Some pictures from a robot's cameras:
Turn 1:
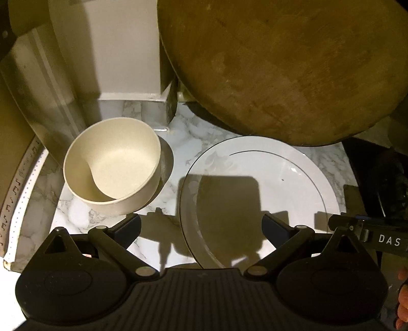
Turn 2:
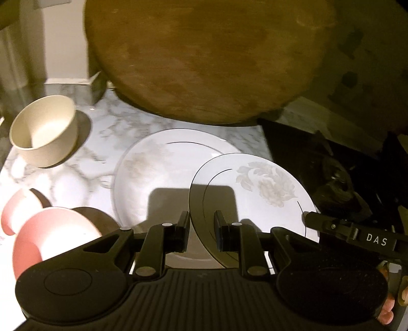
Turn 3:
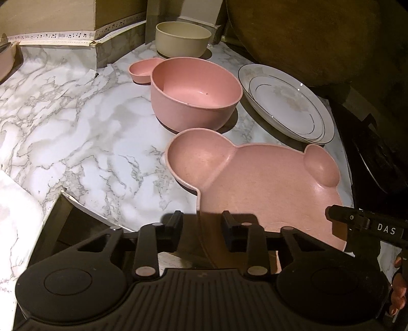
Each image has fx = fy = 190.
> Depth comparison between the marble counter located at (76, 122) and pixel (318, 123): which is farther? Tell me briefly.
Pixel (318, 123) is the more distant one.
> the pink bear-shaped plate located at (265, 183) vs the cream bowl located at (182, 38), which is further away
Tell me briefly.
Farther: the cream bowl
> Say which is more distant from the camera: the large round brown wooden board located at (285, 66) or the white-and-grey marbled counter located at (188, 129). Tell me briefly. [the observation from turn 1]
I think the white-and-grey marbled counter.
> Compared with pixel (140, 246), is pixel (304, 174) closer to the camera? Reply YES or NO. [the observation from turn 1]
NO
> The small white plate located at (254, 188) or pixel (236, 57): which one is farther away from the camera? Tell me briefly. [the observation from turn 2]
Pixel (236, 57), I'd say.
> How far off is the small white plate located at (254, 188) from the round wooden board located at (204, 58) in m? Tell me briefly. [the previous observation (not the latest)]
0.190 m or so.
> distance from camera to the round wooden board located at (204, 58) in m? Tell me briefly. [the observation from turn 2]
It's 0.238 m away.
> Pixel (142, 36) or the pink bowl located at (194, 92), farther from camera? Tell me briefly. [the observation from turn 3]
Pixel (142, 36) is deeper.
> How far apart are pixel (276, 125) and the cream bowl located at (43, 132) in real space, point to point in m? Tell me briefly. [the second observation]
Estimated: 0.487 m.
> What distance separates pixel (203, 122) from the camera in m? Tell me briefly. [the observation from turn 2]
About 0.345 m.
